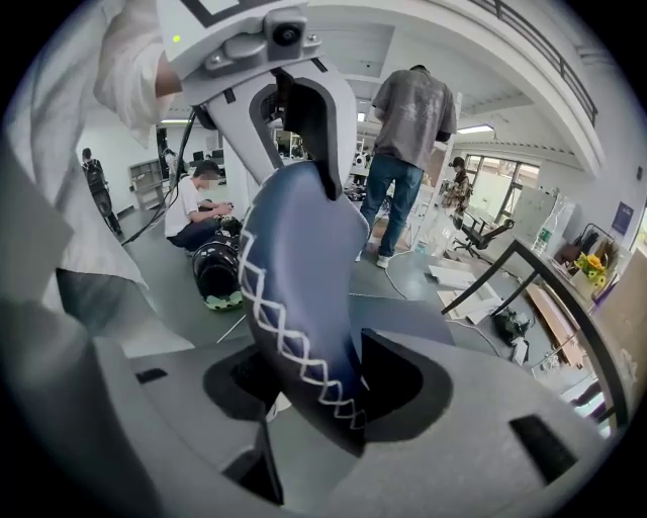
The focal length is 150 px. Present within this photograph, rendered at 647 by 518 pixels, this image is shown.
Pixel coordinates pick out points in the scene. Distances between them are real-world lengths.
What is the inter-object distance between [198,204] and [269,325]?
1.588m

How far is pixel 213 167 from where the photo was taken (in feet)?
3.337

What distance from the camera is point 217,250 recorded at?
2.268 feet

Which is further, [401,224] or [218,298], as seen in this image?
[401,224]

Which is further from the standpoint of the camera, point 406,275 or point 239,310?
point 406,275

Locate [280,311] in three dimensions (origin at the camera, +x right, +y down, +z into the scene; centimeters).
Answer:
(-1.8, 2.3, 5.8)

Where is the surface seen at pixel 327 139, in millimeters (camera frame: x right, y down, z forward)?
(1, -80, 91)

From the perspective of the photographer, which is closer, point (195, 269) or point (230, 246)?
point (195, 269)

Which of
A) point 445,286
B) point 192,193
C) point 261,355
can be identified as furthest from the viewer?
point 445,286

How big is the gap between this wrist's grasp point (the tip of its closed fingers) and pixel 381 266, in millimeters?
1352

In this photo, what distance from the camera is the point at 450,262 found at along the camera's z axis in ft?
5.306

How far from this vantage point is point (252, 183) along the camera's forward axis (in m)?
1.673

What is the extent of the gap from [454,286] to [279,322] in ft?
5.761

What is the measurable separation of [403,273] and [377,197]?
73.6cm

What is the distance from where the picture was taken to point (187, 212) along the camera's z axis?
3.067ft

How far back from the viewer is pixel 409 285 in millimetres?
1203

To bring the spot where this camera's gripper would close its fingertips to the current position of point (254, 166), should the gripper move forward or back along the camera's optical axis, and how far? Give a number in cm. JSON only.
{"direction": "back", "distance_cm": 2.5}

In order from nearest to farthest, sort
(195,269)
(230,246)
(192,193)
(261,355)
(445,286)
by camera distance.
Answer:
1. (261,355)
2. (195,269)
3. (230,246)
4. (192,193)
5. (445,286)

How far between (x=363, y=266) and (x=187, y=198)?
1.586m

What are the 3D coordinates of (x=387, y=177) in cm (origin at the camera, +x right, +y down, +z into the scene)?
(45.0, -55.1, 99.1)

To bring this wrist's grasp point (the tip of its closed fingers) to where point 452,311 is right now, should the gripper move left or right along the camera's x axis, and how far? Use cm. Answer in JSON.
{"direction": "right", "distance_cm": 104.2}

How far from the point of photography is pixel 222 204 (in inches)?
48.61

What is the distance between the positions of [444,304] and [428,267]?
498 mm

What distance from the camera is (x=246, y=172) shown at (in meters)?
1.506

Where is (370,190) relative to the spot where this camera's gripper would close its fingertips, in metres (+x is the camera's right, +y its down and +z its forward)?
(0.352, -0.536, 0.986)

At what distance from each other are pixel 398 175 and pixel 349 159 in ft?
3.641

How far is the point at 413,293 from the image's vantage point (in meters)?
1.128
